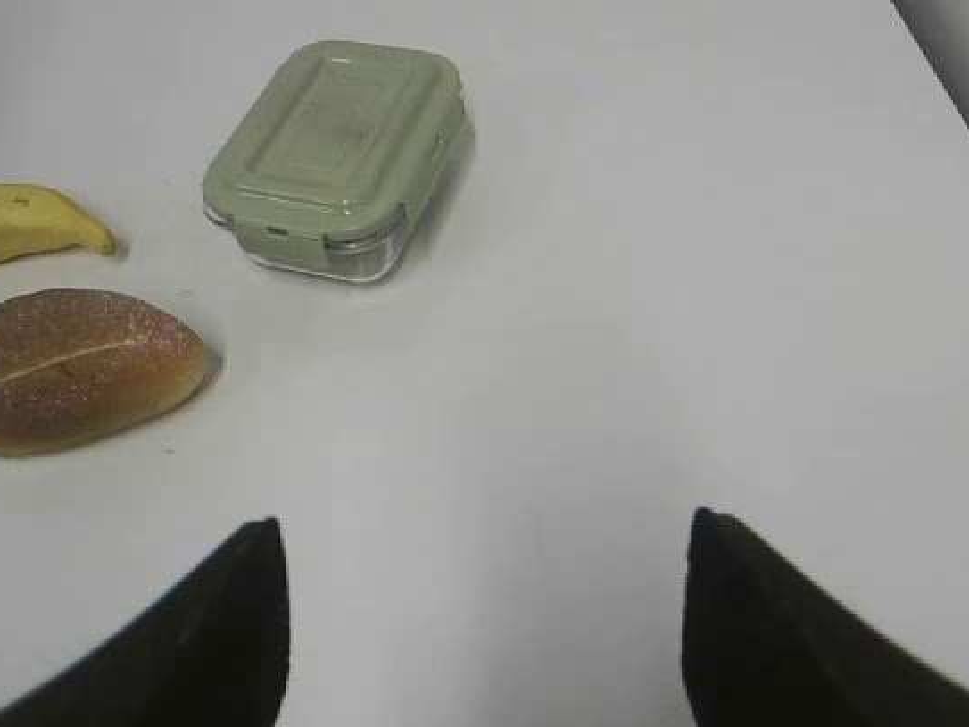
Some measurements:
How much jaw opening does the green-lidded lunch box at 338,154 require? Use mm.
Something like 108 mm.
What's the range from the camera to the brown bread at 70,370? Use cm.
Estimated at 37.0 cm.
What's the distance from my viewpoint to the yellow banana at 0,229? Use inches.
I'd estimate 17.8 in.
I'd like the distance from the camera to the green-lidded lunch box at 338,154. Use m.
Roughly 0.425 m from the viewpoint.
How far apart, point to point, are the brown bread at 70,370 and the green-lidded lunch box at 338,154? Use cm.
Around 15.7 cm.
